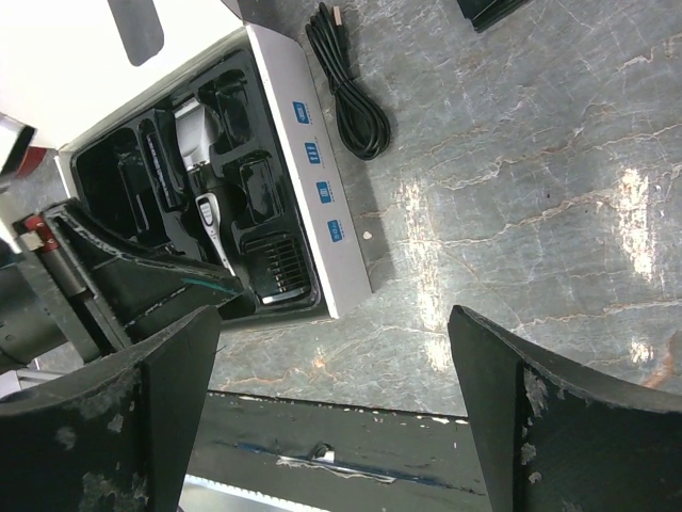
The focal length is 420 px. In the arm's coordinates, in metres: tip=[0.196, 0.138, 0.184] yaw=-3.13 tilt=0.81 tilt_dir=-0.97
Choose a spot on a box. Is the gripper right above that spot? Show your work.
Box: at (124, 64)
Spot straight below the gripper: (459, 239)
Error right in the image ≈ -0.257 m
Error up in the image ≈ 0.133 m
Image right, in the arm's axes = (cos(yaw), sin(yaw)) = (cos(-3.13), sin(-3.13)) = (-1.000, -0.012)
Image up, in the arm's axes = (-sin(yaw), cos(yaw)) = (0.012, -1.000)
Move = error right × image right + error up × image up = -0.257 × (-1.000, -0.012) + 0.133 × (0.012, -1.000) = (0.259, -0.130) m
New position = tip + move = (0.196, 0.138) + (0.259, -0.130) = (0.455, 0.008) m
Distance to move = √(0.259² + (-0.130)²) = 0.290 m
Lined up (within 0.02 m)? 0.290 ≥ 0.02, so no
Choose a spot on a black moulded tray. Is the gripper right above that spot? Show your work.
Black moulded tray: at (133, 186)
Spot straight below the gripper: (459, 239)
Error right in the image ≈ -0.313 m
Error up in the image ≈ 0.034 m
Image right, in the arm's axes = (cos(yaw), sin(yaw)) = (cos(-3.13), sin(-3.13)) = (-1.000, -0.012)
Image up, in the arm's axes = (-sin(yaw), cos(yaw)) = (0.012, -1.000)
Move = error right × image right + error up × image up = -0.313 × (-1.000, -0.012) + 0.034 × (0.012, -1.000) = (0.313, -0.030) m
New position = tip + move = (0.196, 0.138) + (0.313, -0.030) = (0.509, 0.108) m
Distance to move = √(0.313² + (-0.030)²) = 0.314 m
Lined up (within 0.02 m)? 0.314 ≥ 0.02, so no
